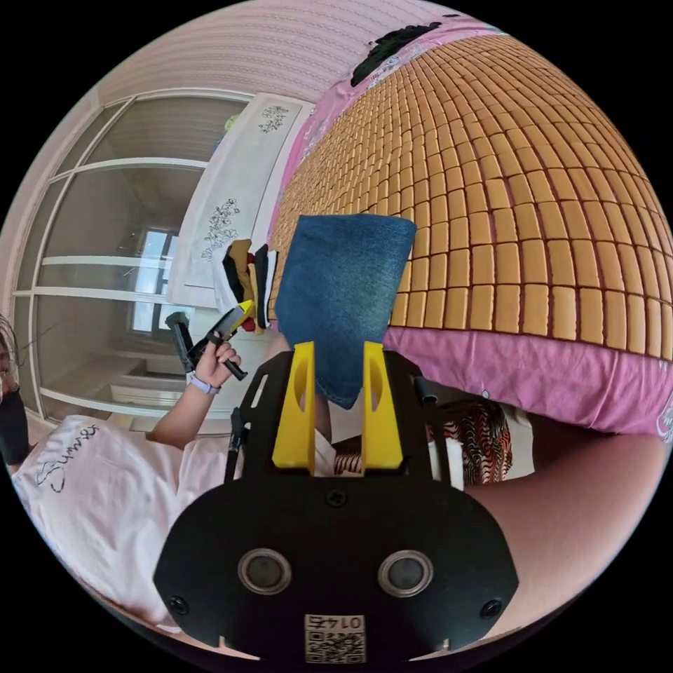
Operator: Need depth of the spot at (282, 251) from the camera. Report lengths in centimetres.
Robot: About 69.3 cm
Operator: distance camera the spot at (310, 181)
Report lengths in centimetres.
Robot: About 55.4 cm
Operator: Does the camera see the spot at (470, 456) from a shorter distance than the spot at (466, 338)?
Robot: No
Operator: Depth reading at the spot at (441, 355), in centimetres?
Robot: About 18.2 cm
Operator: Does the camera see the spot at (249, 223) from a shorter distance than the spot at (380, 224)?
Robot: No
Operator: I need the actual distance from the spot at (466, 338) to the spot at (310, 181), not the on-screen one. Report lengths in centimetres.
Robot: About 72.7 cm
